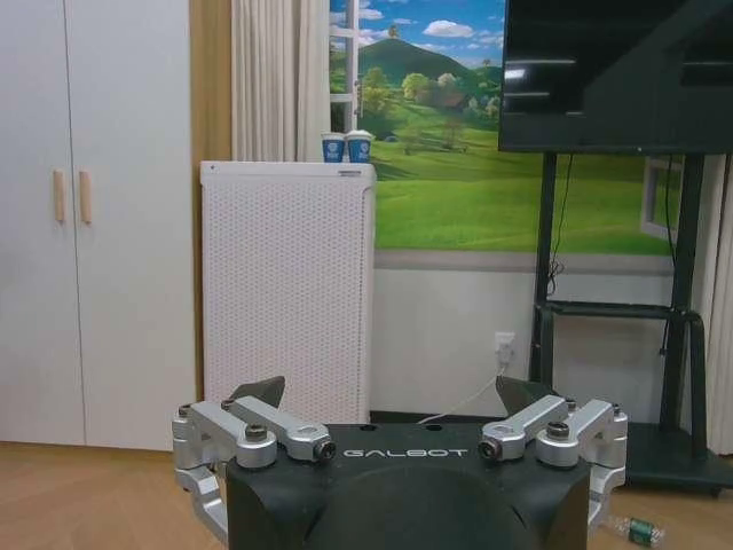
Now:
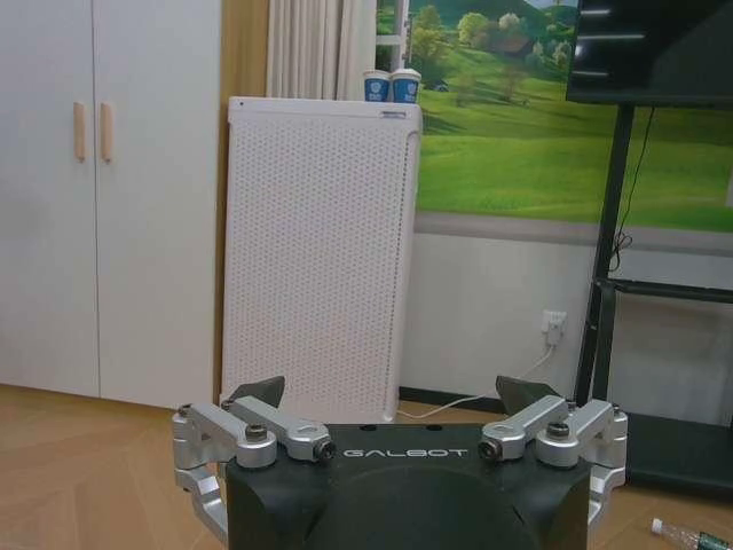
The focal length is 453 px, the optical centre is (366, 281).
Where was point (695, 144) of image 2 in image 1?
[610, 181]
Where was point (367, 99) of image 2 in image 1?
[325, 157]
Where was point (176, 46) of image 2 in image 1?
[150, 118]
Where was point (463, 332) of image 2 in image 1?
[424, 356]
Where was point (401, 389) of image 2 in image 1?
[371, 412]
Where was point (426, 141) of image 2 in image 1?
[381, 187]
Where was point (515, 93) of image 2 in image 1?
[456, 141]
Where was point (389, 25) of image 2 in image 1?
[342, 85]
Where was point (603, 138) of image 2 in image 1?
[533, 178]
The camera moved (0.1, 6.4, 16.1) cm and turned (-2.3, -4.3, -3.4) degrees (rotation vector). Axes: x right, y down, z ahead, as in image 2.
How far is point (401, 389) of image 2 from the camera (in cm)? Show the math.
In image 1: (371, 412)
Lens distortion: small
Corrected for the turn = (371, 412) rotated by (2.3, 4.3, 3.4) degrees = (398, 394)
Parallax in y = 394 - 389 = 5 px, too small to triangulate
Depth ≈ 184.5 cm
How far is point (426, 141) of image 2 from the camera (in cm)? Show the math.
In image 1: (381, 187)
Lens distortion: small
Corrected for the turn = (381, 187) rotated by (2.3, 4.3, 3.4) degrees = (422, 169)
Parallax in y = 169 - 141 = 28 px
Pixels from centre = 169 - 281 = -112 px
Depth = (focal length · move down - pixels from centre · move ahead) / parallax = (453 · 6.4 - (-112) · 16.1) / 28 = (2899.2 - (-1803.2)) / 28 = 4702.4 / 28 = 167.9 cm
